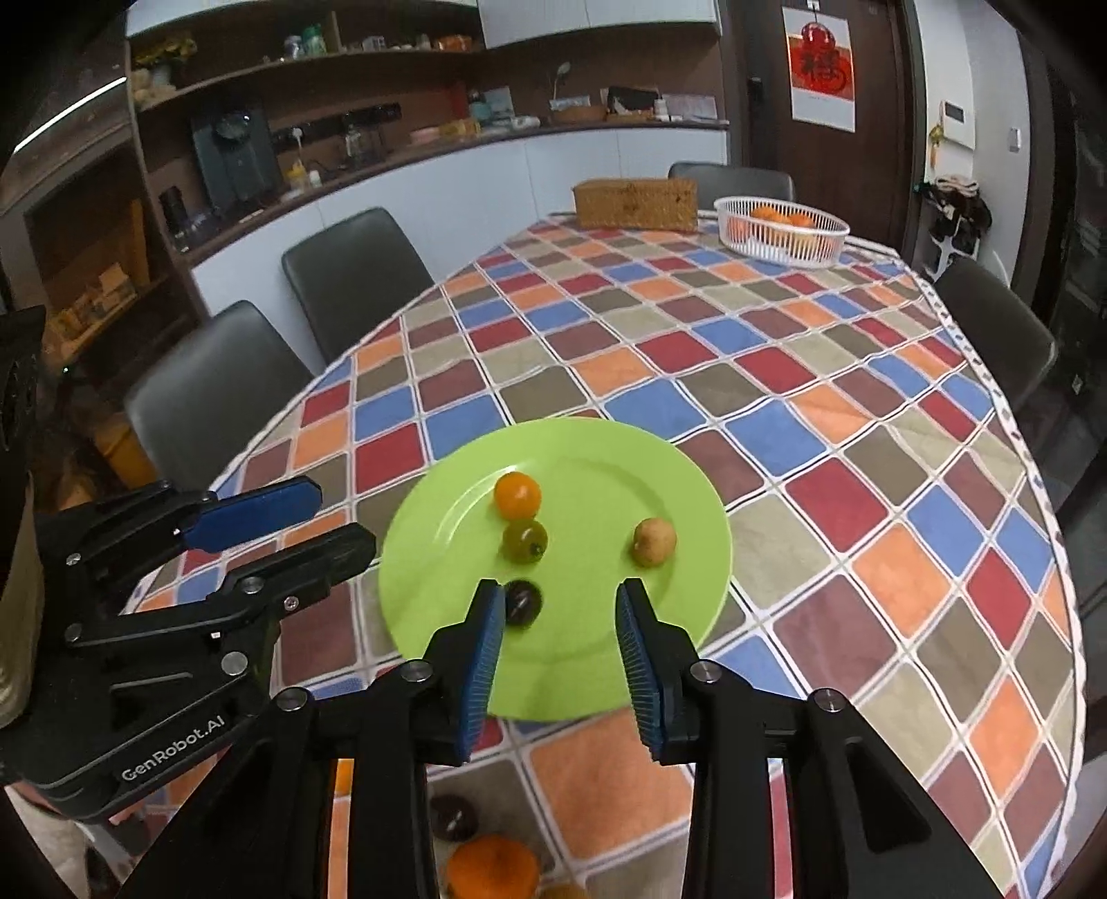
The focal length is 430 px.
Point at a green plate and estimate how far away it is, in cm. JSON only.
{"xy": [605, 476], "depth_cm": 29.3}
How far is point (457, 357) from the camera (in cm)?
45.6
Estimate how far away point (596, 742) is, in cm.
18.3
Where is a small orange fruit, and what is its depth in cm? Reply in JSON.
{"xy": [517, 494], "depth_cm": 26.6}
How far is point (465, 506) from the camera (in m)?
0.291
